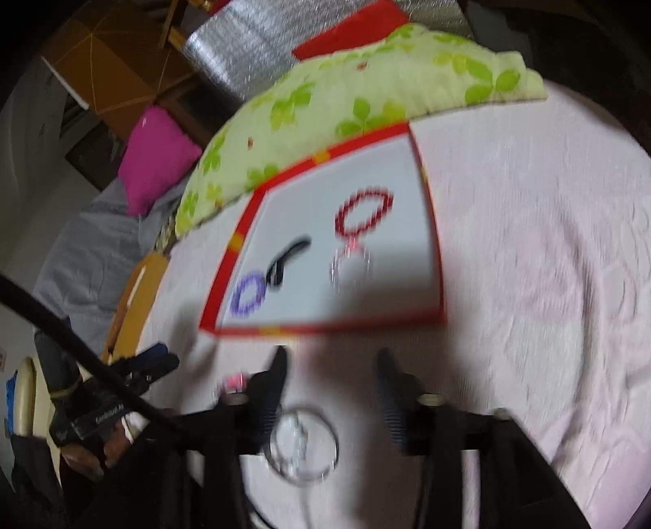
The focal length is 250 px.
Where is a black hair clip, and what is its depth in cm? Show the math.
Location: (274, 272)
Edge pixels: (268, 285), (303, 236)
Size in the image = sqrt((303 - 268)^2 + (285 - 236)^2) = 60 px
Physical size ≈ 6.7 cm
Distance from the camera = focal length * physical size / size in the image = 250 * 6.7 / 60 = 27.9 cm
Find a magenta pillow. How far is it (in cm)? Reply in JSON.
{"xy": [159, 155], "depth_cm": 63.7}
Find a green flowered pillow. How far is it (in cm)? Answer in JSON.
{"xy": [333, 98], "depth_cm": 32.0}
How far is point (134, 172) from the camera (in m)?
0.659
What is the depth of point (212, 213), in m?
0.538
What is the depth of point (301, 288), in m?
0.246
